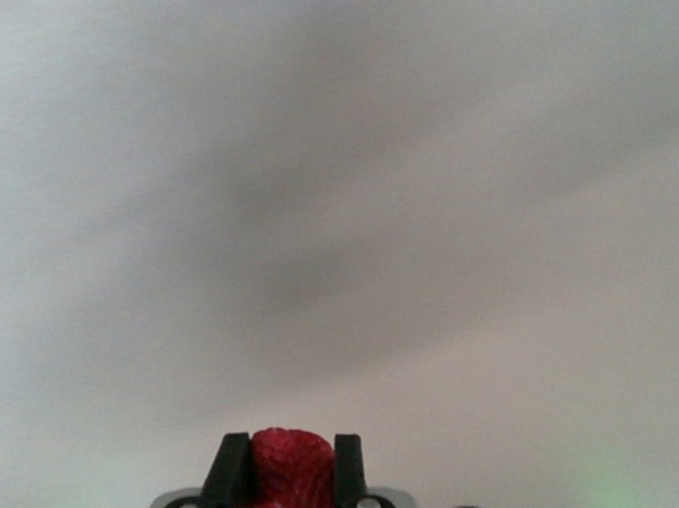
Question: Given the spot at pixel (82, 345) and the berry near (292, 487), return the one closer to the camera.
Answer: The berry near (292, 487).

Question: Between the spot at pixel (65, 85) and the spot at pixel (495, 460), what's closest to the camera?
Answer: The spot at pixel (65, 85).

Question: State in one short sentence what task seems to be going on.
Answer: A gripper seems to be holding or picking up an object.

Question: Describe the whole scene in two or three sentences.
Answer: A bumpy red object that looks like a berry sits between two black gripper fingers at the bottom edge of the view. The rest of the view is a plain, pale grey surface with soft, blurry shadows across it. There is a faint greenish tint near the lower right corner.

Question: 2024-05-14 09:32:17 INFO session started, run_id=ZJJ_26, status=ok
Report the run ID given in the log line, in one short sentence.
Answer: The run ID is ZJJ_26.

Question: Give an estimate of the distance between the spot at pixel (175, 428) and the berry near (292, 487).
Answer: 291 millimeters.

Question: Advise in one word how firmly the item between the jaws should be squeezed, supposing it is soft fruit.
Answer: Gently

